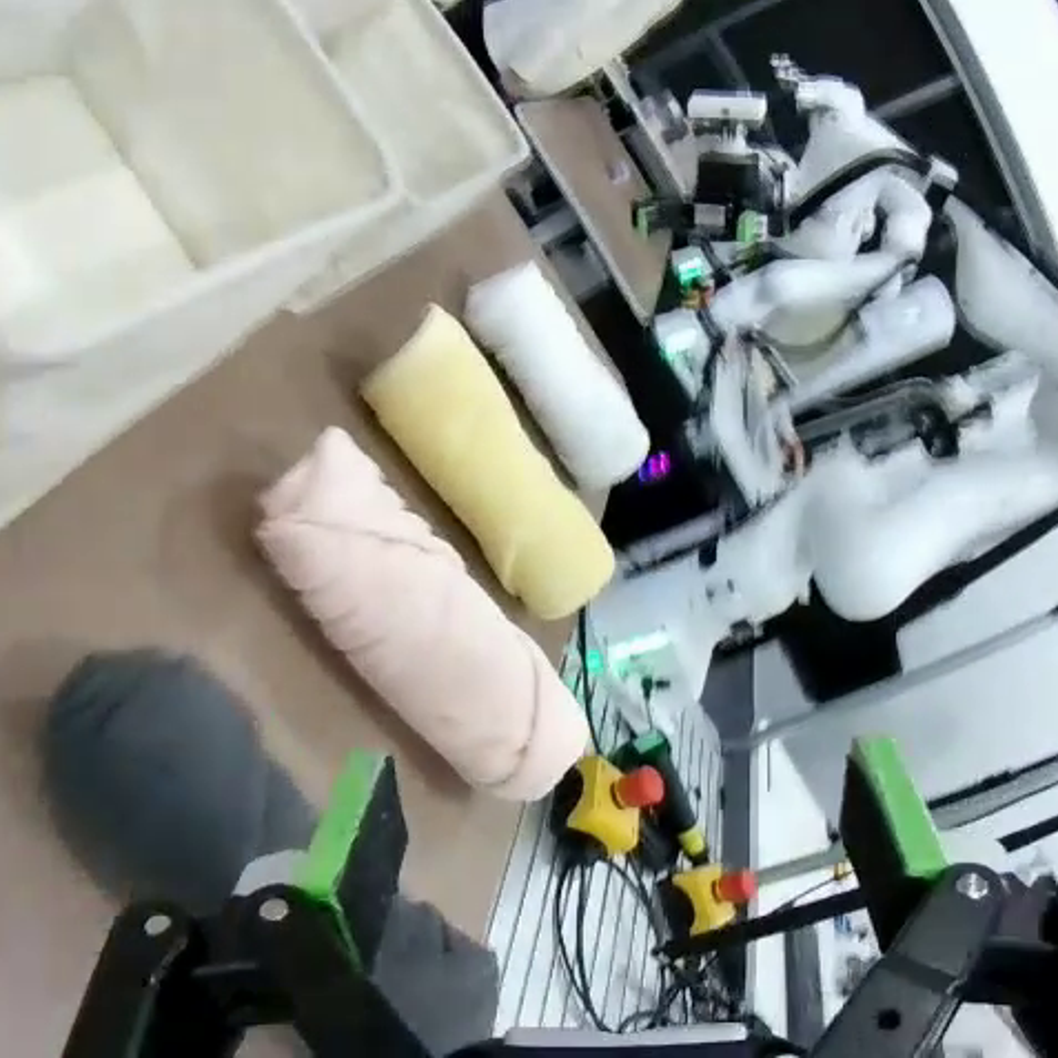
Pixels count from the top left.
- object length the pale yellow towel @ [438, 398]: 0.209 m
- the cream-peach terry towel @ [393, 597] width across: 0.074 m
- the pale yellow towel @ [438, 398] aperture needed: 0.068 m
